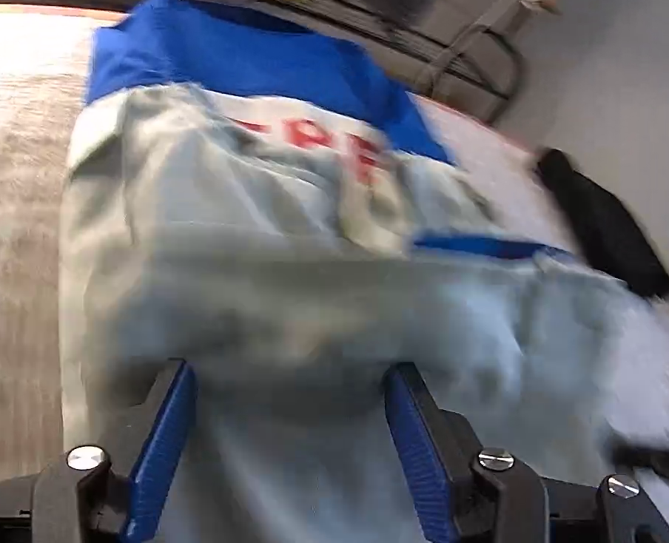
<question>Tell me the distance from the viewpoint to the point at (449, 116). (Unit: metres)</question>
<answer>0.58 metres</answer>
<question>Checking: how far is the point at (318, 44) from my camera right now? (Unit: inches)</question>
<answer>17 inches</answer>
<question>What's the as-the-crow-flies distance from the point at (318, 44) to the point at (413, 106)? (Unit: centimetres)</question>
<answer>12 centimetres</answer>
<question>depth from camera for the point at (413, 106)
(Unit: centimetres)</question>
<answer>44 centimetres</answer>
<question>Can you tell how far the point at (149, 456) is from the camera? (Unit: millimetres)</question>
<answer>76 millimetres</answer>
